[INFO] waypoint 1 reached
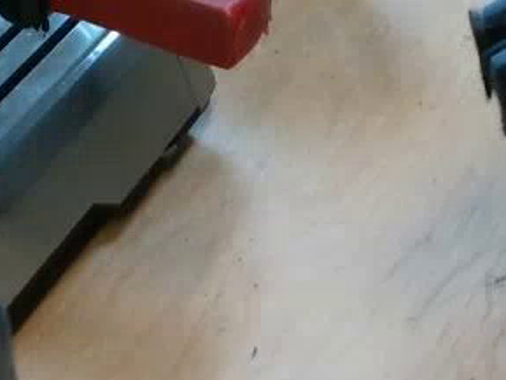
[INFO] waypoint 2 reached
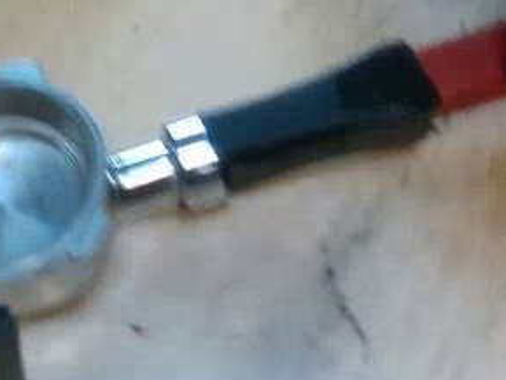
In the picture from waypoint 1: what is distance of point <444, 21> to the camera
45.1cm
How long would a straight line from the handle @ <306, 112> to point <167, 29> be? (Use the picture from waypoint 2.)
7.0cm
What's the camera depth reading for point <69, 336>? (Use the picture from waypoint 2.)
30.4cm
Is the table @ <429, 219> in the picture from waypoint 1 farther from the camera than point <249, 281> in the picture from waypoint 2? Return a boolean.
true
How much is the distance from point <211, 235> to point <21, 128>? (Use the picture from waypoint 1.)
7.8cm
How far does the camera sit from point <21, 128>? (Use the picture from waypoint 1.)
33.2cm
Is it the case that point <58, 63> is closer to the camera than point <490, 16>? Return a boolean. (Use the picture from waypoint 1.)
false
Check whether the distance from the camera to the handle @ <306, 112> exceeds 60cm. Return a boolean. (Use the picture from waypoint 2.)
false
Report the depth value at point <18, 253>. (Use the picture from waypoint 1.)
32.4cm
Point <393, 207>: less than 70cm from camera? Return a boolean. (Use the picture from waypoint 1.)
true
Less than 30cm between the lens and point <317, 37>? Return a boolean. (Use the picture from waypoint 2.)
false
